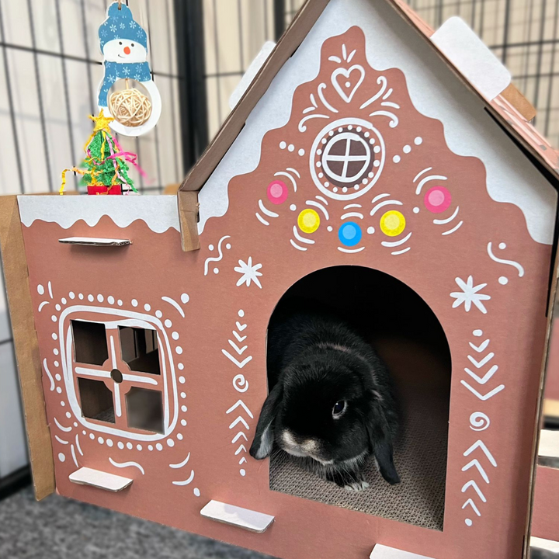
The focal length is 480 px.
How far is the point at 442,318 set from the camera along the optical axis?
542mm

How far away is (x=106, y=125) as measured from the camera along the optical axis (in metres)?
0.77

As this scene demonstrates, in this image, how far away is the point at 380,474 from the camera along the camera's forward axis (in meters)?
0.69

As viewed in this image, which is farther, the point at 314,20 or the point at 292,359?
the point at 292,359

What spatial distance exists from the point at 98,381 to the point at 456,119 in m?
0.72

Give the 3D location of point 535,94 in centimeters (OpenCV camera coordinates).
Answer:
(80, -58, 150)

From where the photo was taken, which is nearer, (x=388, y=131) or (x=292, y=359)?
(x=388, y=131)

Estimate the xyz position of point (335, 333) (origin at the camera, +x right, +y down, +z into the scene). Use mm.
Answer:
(98, 94, 843)

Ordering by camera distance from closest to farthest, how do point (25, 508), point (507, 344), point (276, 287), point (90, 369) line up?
1. point (507, 344)
2. point (276, 287)
3. point (90, 369)
4. point (25, 508)

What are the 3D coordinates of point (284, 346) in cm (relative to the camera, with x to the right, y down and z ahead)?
(1, 12, 85)

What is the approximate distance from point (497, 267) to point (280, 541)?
477 mm

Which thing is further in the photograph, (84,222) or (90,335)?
(90,335)

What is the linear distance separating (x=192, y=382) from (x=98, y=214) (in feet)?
0.92

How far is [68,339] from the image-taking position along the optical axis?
2.56 feet

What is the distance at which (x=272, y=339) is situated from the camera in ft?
2.91

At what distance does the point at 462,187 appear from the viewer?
511 mm

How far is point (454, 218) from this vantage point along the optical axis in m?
0.52

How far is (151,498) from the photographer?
2.50 feet

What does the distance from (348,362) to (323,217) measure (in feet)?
0.87

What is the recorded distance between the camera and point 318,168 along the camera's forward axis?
57 centimetres

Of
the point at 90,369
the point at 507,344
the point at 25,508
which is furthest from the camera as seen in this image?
the point at 25,508

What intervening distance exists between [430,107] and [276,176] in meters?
0.19

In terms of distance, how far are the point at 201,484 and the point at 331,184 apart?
0.48m
